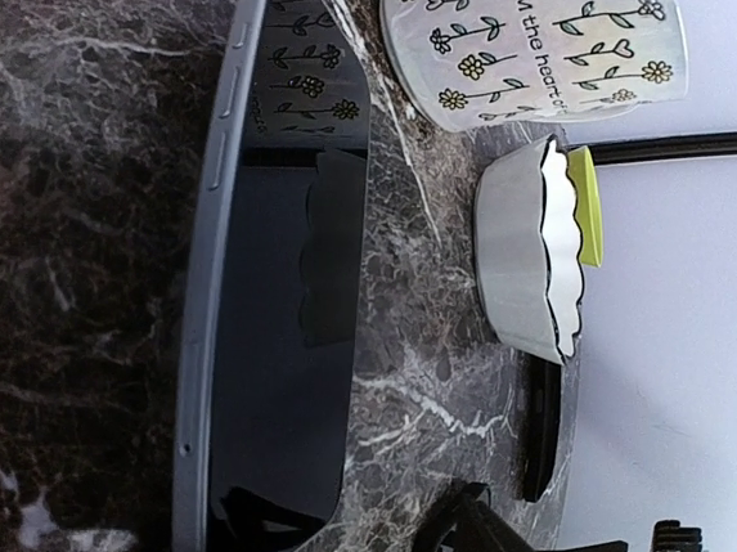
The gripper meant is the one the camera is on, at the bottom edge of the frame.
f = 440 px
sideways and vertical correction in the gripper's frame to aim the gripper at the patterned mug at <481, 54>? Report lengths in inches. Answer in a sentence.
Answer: Move the gripper 2.2 inches right and 4.4 inches up.
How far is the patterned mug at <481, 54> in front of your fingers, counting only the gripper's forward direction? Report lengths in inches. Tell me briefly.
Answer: Approximately 4.1 inches.
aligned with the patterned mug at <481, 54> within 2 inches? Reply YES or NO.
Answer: NO
